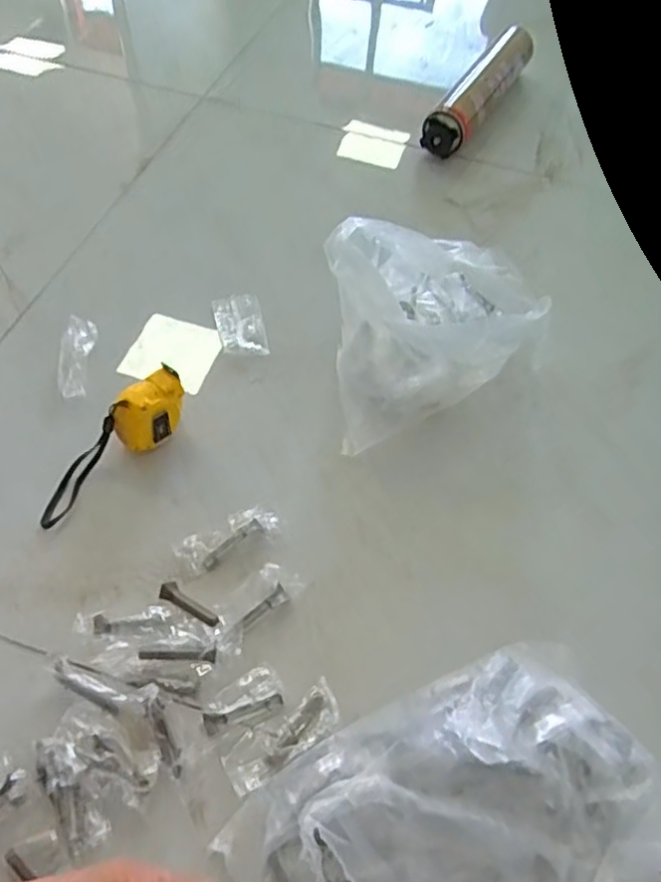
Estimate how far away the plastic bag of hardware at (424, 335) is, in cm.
65.0
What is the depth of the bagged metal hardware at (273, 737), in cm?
48.2
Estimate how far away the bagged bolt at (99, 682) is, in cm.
48.7
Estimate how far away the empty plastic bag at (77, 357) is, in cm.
67.2
